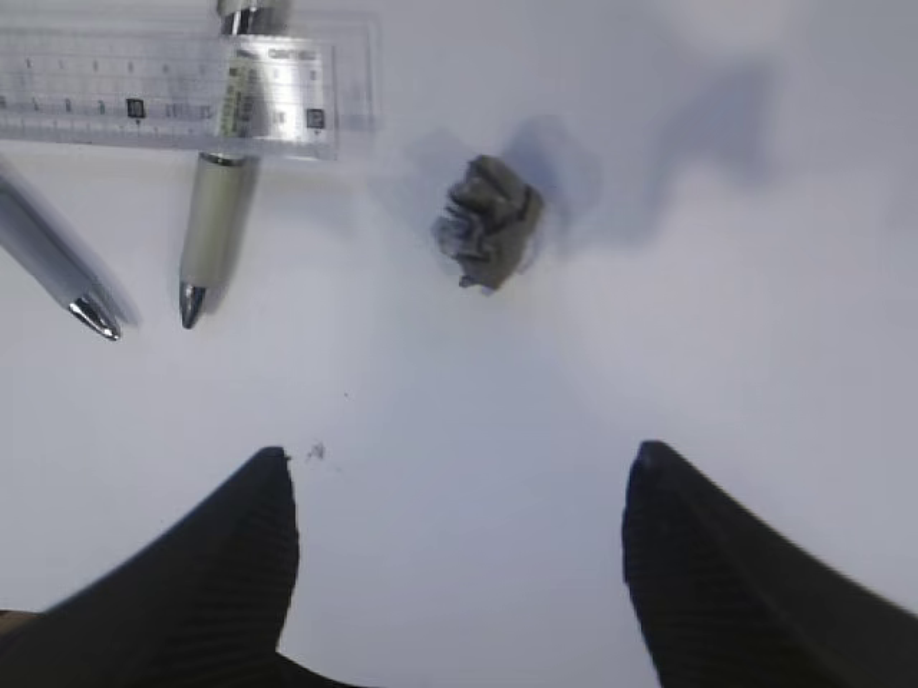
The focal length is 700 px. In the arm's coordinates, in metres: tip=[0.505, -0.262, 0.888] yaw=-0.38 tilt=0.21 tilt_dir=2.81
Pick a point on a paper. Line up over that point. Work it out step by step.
Paper: at (491, 218)
Going straight down, the gripper lands at: (513, 278)
Gap right in the image: about -0.003 m
Gap up in the image: about 0.024 m
Image right, in the arm's axes = (cos(yaw), sin(yaw)) = (cos(-0.38), sin(-0.38)) = (0.929, -0.371)
Image up, in the arm's axes = (-sin(yaw), cos(yaw)) = (0.371, 0.929)
Move = gap right * image right + gap up * image up = -0.003 * (0.929, -0.371) + 0.024 * (0.371, 0.929) = (0.006, 0.023) m
New position = tip + move = (0.505, -0.262) + (0.006, 0.023) = (0.511, -0.239) m
Length of the move = sqrt(0.006^2 + 0.023^2) = 0.024 m
Lined up already (within 0.02 m)? 0.024 >= 0.02, so no
